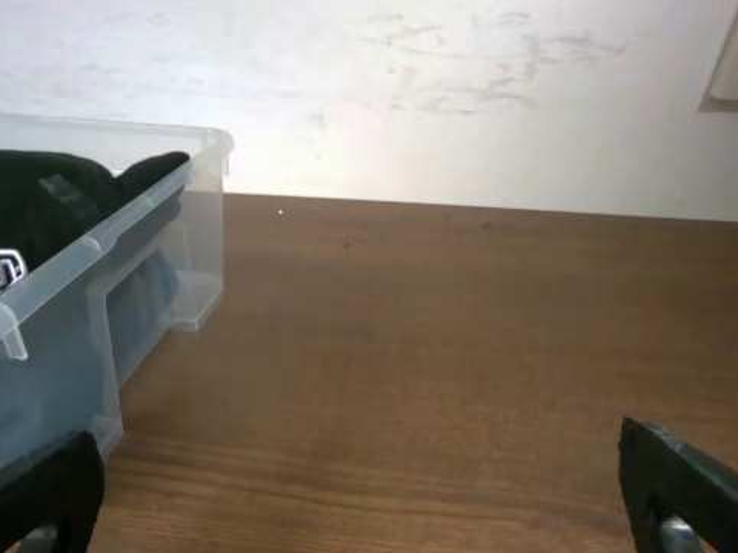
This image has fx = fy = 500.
(1) How far away from the viewer does the spot at pixel [157, 201] sit? (in centimeters)
Solution: 27.3
(2) How far away from the viewer does the spot at pixel [262, 314] sit? (in centimeters)
Solution: 41.0
(3) How far away from the viewer does the spot at pixel [39, 28] sit? (in centimeters)
Solution: 53.4
(4) How far away from the viewer does the spot at pixel [365, 178] sit? (in centimeters)
Solution: 61.1
